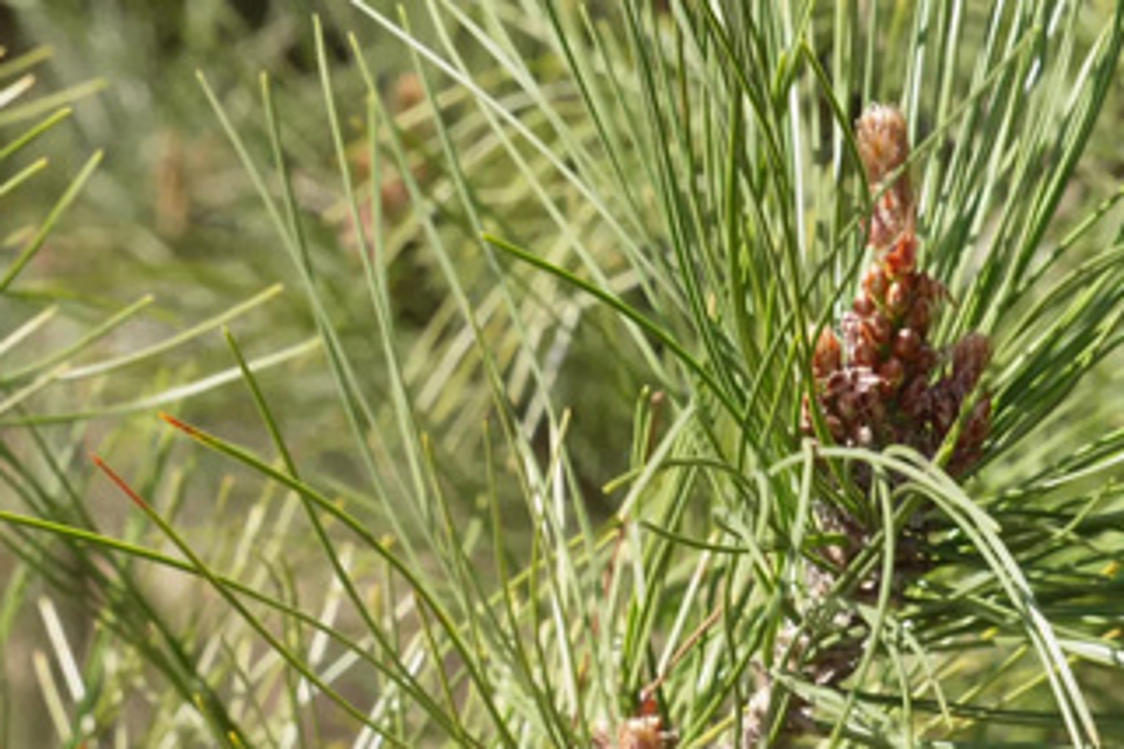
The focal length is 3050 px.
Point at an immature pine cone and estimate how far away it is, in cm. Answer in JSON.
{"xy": [898, 330], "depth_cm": 51.7}
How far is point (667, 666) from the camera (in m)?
0.57
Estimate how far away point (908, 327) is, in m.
0.52
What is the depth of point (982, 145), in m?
0.54
